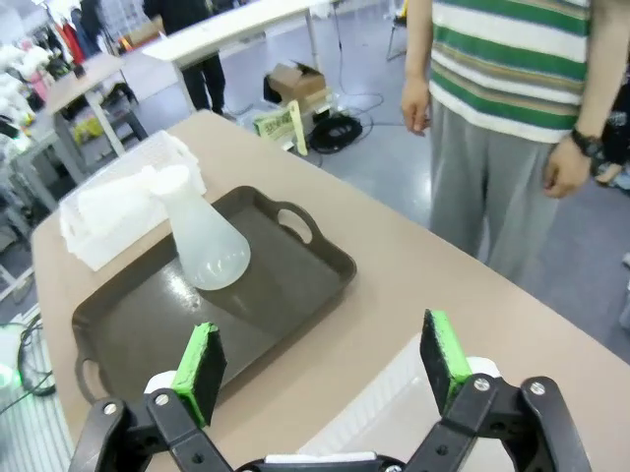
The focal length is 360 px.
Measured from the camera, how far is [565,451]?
2.40 inches

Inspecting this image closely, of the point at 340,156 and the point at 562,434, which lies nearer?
the point at 562,434

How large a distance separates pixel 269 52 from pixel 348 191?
12.608ft

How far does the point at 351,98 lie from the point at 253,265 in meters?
2.38

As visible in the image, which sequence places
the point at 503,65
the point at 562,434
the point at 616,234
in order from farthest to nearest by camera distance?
1. the point at 616,234
2. the point at 503,65
3. the point at 562,434

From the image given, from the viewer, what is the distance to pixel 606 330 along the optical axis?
1.13 m

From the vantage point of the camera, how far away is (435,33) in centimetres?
59.7

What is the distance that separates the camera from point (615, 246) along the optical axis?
136.0 centimetres

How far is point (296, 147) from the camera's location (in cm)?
207.4

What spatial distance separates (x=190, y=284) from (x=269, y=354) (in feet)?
0.59

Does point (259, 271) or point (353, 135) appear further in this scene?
point (353, 135)

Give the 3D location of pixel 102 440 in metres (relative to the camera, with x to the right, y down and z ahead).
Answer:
(-0.057, 0.052, 0.073)

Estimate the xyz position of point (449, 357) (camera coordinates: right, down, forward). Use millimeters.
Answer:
(42, 36, 104)

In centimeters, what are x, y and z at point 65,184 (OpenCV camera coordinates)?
(-191.7, -45.7, 223.9)

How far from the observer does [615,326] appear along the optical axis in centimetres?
112.3

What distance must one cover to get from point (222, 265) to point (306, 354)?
16.1cm

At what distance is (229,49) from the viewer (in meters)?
4.17

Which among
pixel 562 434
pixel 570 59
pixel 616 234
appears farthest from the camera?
pixel 616 234

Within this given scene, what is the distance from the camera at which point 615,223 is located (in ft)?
4.71

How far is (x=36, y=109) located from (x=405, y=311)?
3432 millimetres

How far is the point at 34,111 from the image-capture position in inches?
88.66

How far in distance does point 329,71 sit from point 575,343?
314.2 cm

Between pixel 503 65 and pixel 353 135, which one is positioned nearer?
pixel 503 65
